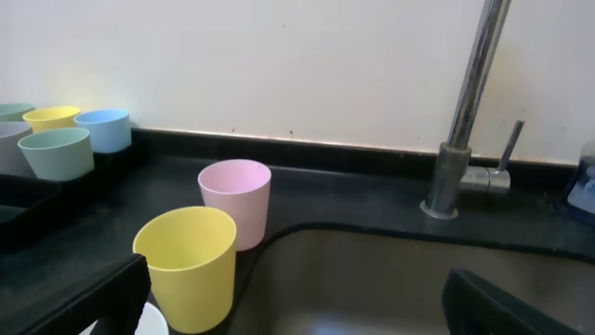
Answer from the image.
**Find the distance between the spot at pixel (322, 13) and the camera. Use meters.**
0.417 m

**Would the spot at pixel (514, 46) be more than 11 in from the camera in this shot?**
yep

